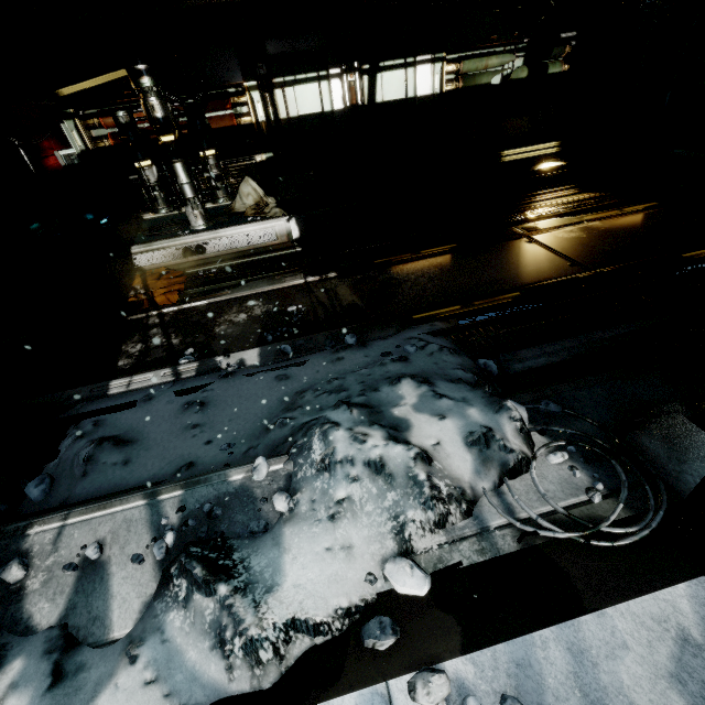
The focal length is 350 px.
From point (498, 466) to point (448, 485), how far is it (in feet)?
1.12

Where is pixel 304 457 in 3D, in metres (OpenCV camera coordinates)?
(-0.29, 0.65, 2.17)

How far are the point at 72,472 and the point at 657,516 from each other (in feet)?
13.0

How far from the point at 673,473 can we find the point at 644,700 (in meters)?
1.03

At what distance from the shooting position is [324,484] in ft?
6.38

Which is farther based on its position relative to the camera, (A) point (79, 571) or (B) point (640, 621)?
(A) point (79, 571)

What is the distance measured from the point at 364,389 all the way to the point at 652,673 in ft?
6.76

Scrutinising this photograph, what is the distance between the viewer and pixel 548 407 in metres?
2.30

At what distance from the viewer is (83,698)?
1.41 meters

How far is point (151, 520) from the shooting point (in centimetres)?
205

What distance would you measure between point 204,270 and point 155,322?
1634mm

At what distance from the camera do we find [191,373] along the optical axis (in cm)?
378

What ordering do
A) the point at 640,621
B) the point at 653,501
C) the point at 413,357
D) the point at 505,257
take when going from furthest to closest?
1. the point at 505,257
2. the point at 413,357
3. the point at 653,501
4. the point at 640,621

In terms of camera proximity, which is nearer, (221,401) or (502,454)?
(502,454)

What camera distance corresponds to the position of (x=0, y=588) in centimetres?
185

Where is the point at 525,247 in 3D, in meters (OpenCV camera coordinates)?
(2.62, -1.59, 5.33)

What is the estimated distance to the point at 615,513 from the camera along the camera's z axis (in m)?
1.75

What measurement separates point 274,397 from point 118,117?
5451 mm

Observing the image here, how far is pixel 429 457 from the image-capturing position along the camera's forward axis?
75.2 inches

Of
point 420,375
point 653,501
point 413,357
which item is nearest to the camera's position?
point 653,501

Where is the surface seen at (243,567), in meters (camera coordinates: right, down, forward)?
(-0.52, 1.02, 1.67)

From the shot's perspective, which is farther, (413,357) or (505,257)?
(505,257)

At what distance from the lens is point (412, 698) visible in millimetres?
1331
